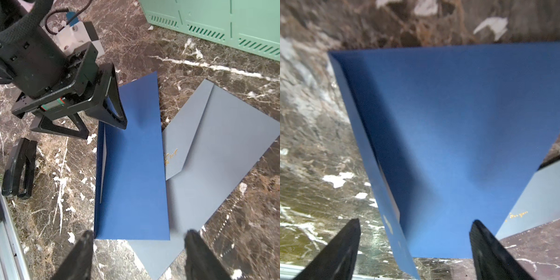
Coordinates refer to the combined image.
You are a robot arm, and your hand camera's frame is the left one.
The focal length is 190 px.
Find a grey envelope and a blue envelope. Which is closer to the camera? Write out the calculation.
Grey envelope: at (227, 139), depth ~ 22.9 cm
Blue envelope: at (133, 174), depth ~ 26.3 cm
Depths: 22.9 < 26.3
Answer: grey envelope
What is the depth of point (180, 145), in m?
0.25
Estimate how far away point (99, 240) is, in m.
0.26
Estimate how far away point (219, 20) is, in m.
0.24
